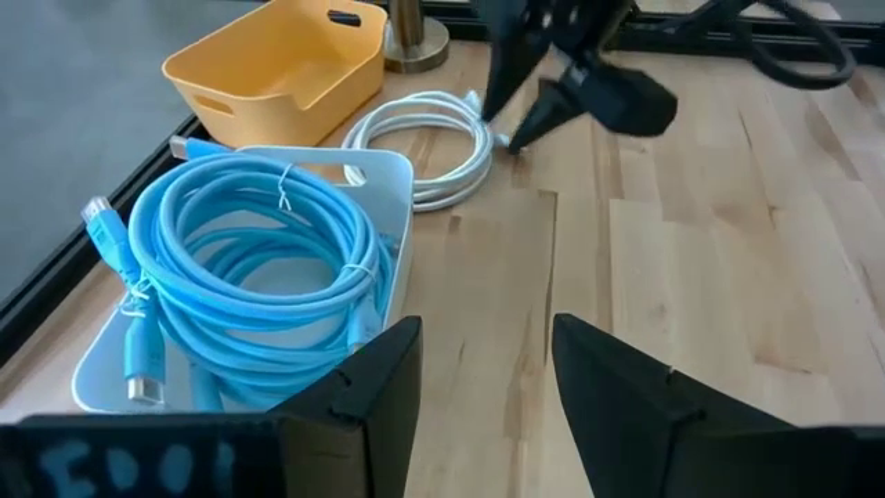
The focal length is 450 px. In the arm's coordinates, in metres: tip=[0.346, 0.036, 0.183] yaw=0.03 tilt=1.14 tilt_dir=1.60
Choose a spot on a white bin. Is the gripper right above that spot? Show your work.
White bin: pixel (394, 174)
Where the gripper would land: below the picture
Gap right in the picture ≈ -0.048 m
Gap up in the picture ≈ 0.201 m
Picture right, in the arm's axes = (cos(yaw), sin(yaw)) = (cos(0.03), sin(0.03)) = (1.000, 0.030)
Picture up, in the arm's axes = (-sin(yaw), cos(yaw)) = (-0.030, 1.000)
Move = gap right × picture right + gap up × picture up = -0.048 × (1.000, 0.030) + 0.201 × (-0.030, 1.000) = (-0.054, 0.200) m
Target = tip + move = (0.346, 0.036) + (-0.054, 0.200) = (0.292, 0.236) m
Distance to move = √((-0.054)² + 0.200²) = 0.207 m
Lined up (within 0.02 m)? 0.207 ≥ 0.02, so no
